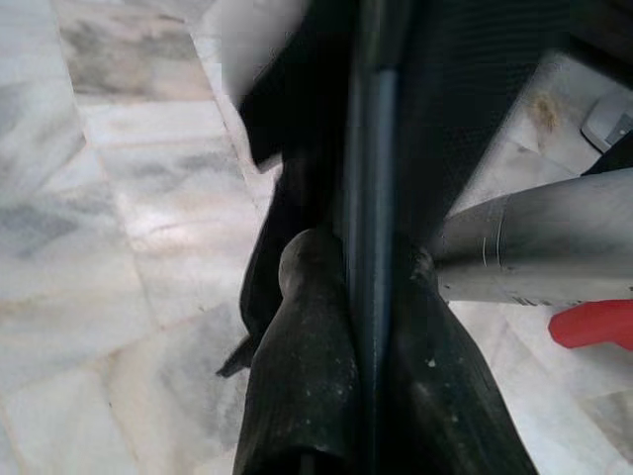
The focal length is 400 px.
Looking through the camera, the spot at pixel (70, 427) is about 681 millimeters away.
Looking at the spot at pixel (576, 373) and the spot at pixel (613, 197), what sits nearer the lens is the spot at pixel (613, 197).
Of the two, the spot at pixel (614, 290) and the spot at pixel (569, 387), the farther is the spot at pixel (569, 387).
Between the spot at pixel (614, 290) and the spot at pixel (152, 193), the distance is 851 millimeters.
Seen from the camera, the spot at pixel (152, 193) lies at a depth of 883 millimeters.
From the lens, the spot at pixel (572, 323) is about 891 millimeters away.
